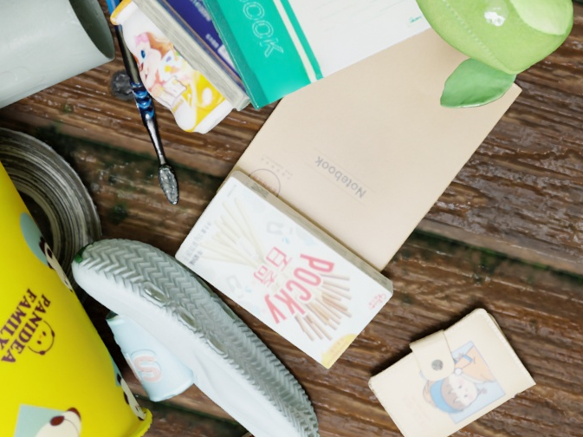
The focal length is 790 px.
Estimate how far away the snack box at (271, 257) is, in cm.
63.3
